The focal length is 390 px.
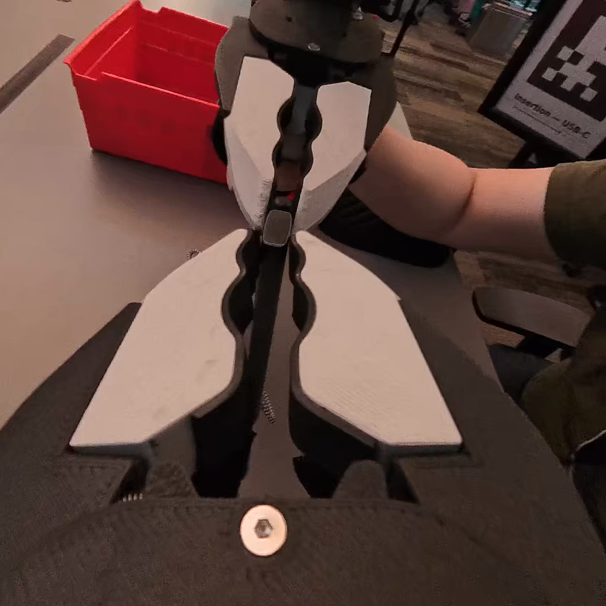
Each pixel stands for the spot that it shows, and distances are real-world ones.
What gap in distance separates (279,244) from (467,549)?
0.095m

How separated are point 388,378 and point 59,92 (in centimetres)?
58.1

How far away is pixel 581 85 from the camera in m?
0.687

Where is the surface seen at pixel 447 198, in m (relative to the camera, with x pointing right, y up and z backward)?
(0.153, 0.115, -0.413)

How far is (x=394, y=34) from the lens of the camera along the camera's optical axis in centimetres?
314.9

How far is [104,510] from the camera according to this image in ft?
0.176

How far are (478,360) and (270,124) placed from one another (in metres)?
0.353

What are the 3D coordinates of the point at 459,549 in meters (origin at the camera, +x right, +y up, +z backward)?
(0.019, -0.030, -0.054)

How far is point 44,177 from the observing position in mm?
375

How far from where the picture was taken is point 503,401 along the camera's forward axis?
0.076 metres

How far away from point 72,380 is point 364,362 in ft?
0.188

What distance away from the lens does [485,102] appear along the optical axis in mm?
801

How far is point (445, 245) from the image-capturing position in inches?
19.29

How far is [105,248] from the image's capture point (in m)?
0.353

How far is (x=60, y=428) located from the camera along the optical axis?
6.6cm

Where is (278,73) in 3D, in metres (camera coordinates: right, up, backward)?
(-0.012, 0.113, -0.176)
